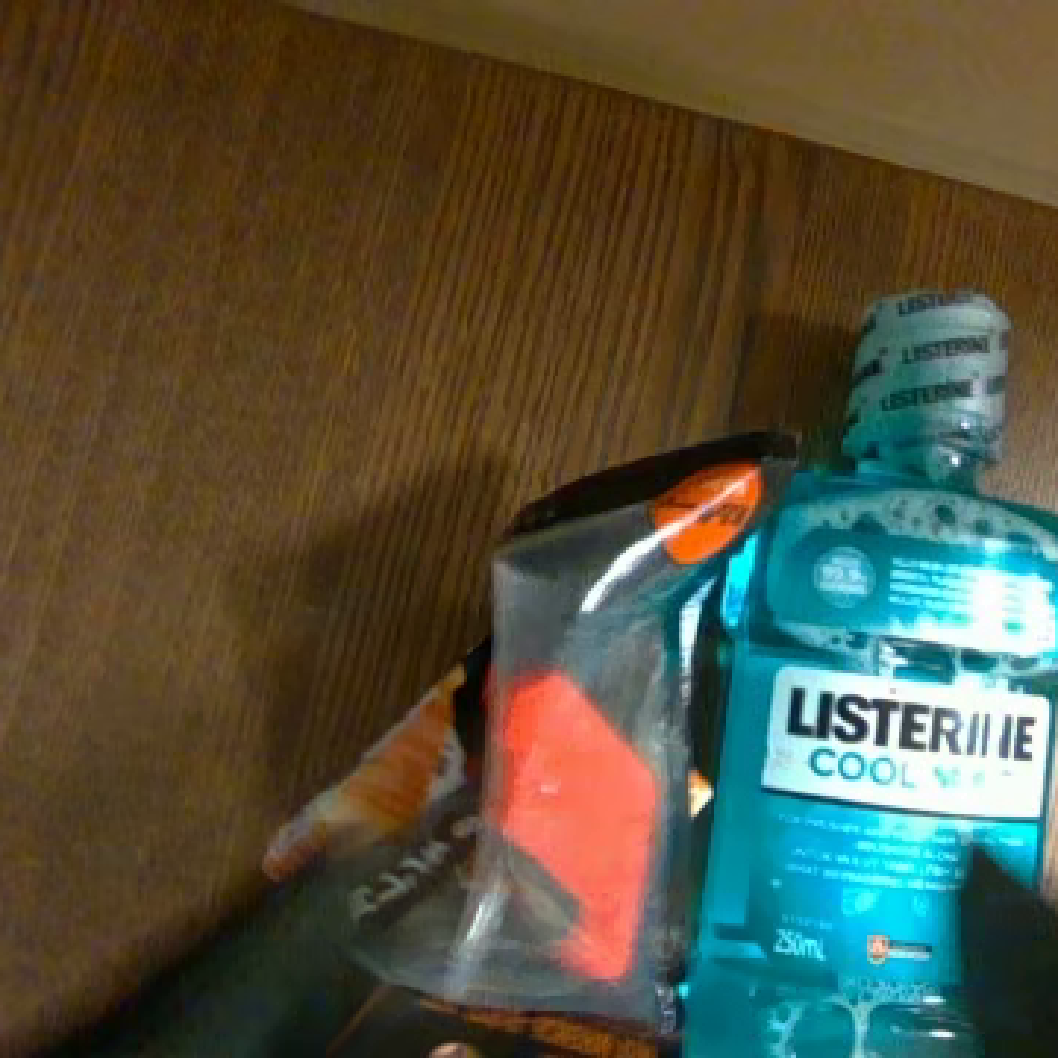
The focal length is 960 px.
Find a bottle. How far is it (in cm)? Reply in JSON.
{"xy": [906, 598], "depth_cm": 18.5}
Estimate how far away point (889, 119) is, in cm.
23.4
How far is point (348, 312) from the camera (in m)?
0.221
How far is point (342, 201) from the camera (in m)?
0.223
